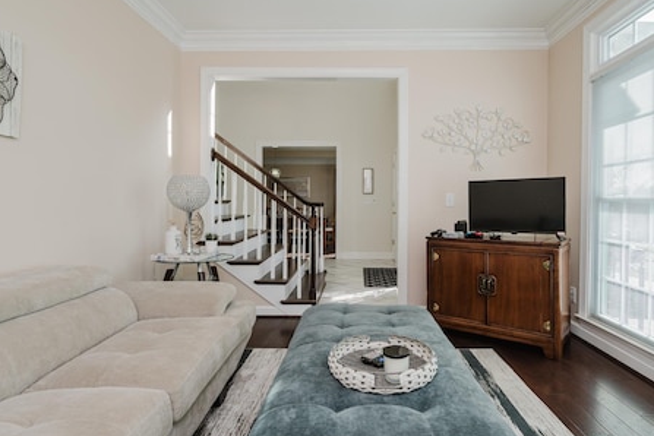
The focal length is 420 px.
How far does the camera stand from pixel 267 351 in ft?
10.2

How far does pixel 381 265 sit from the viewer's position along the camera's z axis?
744 centimetres

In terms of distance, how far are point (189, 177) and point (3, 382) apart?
2.02 metres

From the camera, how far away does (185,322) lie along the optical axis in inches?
88.9

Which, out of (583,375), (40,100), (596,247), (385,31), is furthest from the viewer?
(385,31)

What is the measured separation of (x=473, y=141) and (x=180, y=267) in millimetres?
3031

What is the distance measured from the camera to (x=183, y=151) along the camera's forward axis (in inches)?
162

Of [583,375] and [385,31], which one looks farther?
[385,31]

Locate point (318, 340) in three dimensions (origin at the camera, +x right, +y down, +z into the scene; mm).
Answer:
(-41, 567, 1982)

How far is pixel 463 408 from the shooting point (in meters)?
1.36

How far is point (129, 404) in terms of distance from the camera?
1371mm

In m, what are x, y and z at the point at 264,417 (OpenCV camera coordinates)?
(-0.20, 0.62, 1.34)

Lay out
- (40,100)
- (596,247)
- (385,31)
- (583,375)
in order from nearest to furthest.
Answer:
(40,100)
(583,375)
(596,247)
(385,31)

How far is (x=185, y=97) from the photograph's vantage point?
4.10 m

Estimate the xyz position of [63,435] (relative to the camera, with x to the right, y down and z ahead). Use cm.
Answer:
(-72, 60, 118)

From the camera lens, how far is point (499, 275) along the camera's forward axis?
3231mm

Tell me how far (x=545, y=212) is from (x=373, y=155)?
15.7 ft

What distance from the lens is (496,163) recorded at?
398cm

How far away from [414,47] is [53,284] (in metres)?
3.48

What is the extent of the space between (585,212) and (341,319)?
227 cm

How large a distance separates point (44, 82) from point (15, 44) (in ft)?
0.83

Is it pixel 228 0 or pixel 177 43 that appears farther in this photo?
pixel 177 43

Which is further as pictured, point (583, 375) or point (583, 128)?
point (583, 128)
